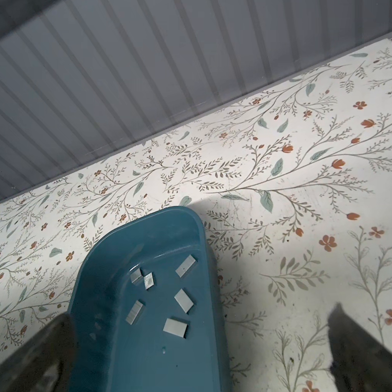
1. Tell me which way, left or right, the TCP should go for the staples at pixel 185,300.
Looks like left.
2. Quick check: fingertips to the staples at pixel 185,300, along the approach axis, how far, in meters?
I'd say 0.141 meters.
